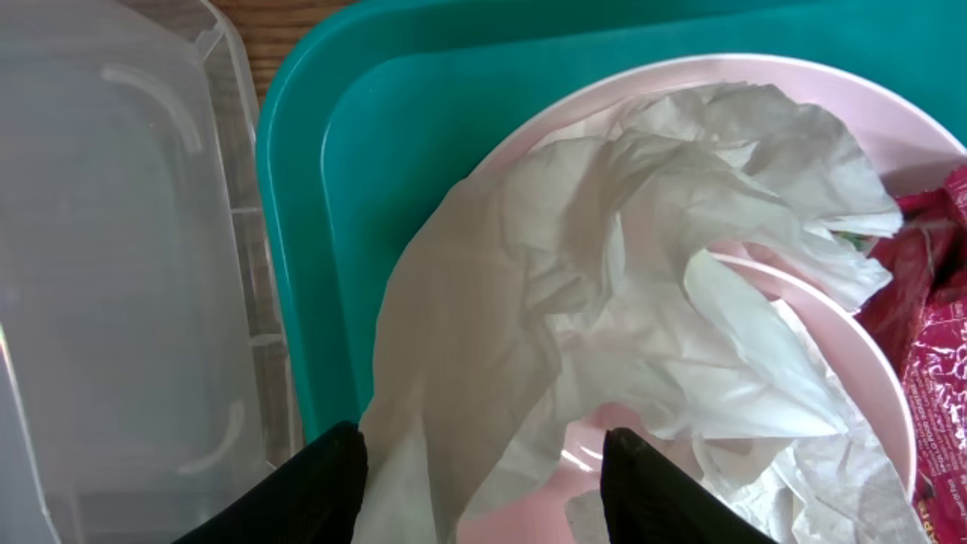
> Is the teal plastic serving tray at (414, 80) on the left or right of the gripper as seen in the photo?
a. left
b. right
a
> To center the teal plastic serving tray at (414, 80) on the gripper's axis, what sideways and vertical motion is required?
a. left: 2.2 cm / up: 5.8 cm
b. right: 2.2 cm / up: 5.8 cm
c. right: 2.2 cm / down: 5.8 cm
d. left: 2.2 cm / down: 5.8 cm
a
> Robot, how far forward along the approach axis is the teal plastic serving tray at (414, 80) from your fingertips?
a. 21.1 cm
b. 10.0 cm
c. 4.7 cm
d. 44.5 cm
b
